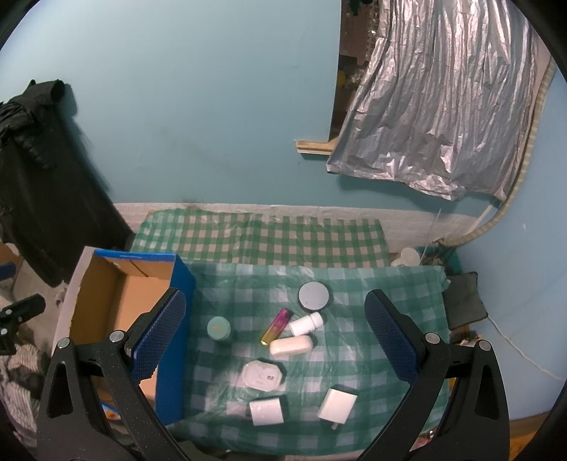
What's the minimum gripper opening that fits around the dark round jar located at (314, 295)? 2.3 inches
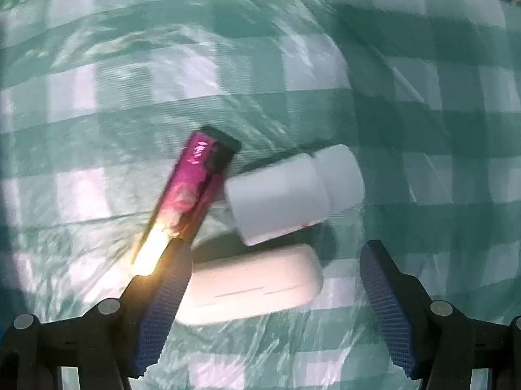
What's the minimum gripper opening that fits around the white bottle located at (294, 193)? 1.2 inches
